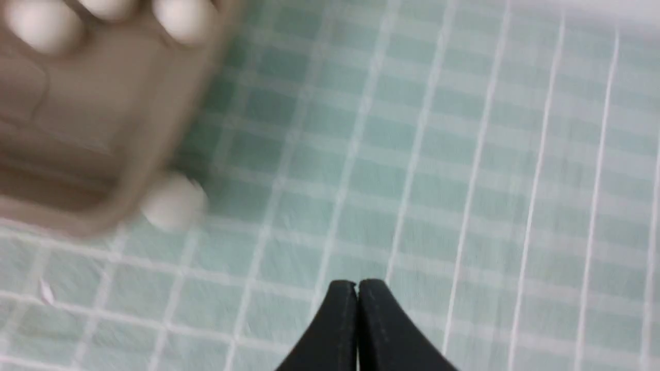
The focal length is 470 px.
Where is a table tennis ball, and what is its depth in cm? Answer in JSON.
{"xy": [184, 16], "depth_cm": 33.5}
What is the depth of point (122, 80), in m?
0.357
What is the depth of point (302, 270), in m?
0.332
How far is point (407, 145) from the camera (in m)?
0.359
